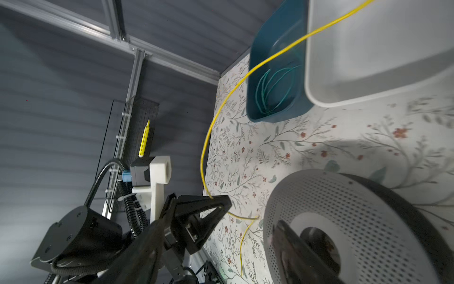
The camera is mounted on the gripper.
Operator: How long is a straight line from the fingertips to the grey spool at (x=393, y=250) in cm?
Robot: 17.7
